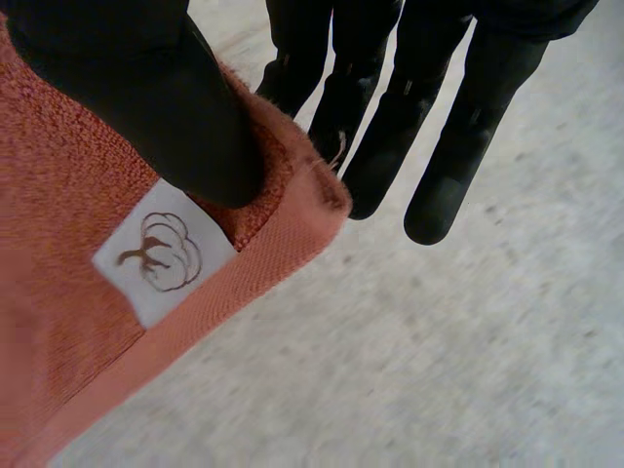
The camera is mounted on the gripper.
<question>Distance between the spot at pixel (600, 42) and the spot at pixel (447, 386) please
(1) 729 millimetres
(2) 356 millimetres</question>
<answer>1</answer>
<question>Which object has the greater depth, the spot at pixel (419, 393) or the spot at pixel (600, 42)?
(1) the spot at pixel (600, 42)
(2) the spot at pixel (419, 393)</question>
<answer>1</answer>
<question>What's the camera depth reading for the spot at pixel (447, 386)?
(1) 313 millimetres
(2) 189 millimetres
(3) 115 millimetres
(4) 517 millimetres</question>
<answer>4</answer>
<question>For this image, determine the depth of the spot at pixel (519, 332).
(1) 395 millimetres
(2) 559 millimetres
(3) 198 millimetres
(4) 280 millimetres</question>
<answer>2</answer>
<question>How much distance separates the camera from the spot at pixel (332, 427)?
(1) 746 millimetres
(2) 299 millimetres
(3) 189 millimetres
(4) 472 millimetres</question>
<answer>4</answer>
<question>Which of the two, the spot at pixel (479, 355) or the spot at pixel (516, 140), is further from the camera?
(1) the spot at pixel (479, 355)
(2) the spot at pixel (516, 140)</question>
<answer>2</answer>
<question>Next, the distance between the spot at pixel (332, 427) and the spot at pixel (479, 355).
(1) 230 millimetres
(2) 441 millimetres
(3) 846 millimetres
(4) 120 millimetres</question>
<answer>1</answer>
